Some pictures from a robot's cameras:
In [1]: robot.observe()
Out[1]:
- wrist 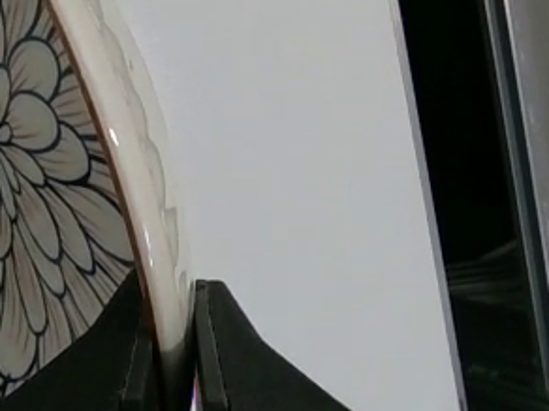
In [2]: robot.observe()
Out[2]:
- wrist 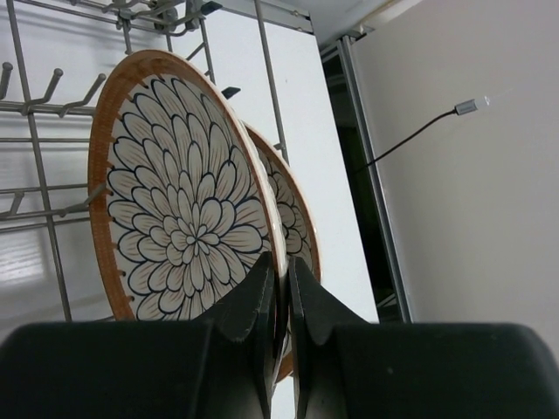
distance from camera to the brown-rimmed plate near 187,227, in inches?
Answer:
8.2 inches
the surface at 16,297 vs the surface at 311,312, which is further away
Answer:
The surface at 16,297
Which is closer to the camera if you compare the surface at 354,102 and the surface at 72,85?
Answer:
The surface at 72,85
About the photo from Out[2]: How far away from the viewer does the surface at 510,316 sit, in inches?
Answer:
26.2 inches
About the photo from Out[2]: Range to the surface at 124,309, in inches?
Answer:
9.8 inches
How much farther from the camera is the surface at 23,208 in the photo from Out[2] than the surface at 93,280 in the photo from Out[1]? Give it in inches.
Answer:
4.2 inches
